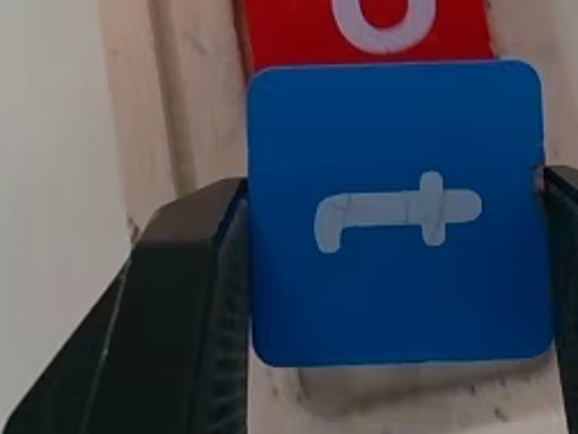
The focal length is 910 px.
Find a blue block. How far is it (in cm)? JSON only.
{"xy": [397, 233], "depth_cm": 9.4}
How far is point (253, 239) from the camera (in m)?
0.094
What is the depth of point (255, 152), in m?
0.096
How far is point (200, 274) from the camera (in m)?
0.072
